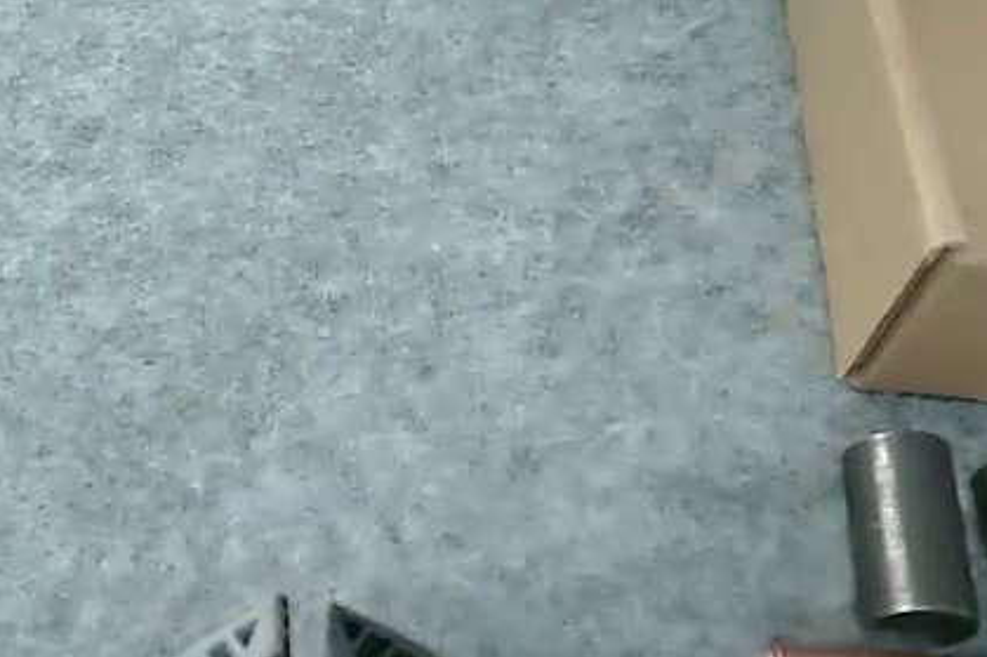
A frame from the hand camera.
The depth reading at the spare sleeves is 17 centimetres.
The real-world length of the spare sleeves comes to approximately 3 centimetres.
